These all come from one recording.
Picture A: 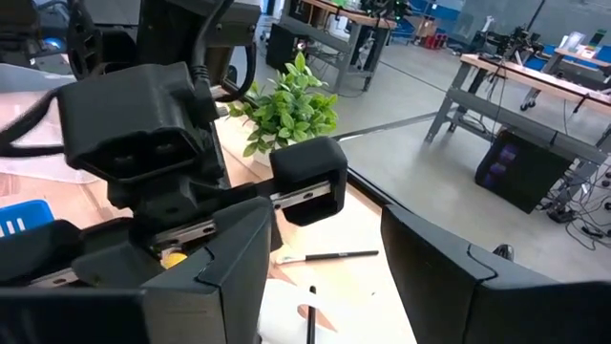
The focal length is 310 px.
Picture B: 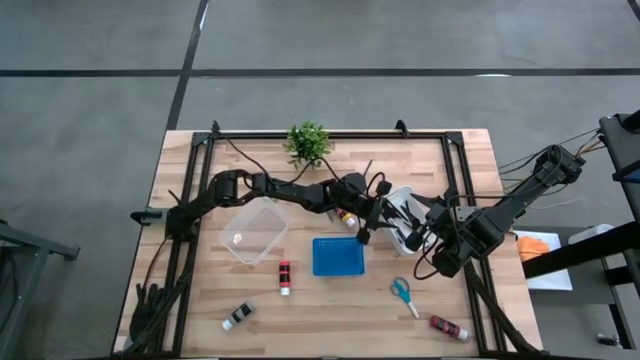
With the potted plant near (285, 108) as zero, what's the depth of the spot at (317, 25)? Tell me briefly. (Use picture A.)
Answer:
It's 3.07 metres farther away.
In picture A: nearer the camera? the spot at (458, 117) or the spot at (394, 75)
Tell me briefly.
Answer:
That's the spot at (458, 117).
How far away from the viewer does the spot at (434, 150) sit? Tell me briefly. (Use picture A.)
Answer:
2.92 metres.
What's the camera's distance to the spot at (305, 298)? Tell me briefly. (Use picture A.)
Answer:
The spot at (305, 298) sits about 0.25 metres away.
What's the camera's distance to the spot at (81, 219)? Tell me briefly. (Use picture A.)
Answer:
About 0.35 metres from the camera.
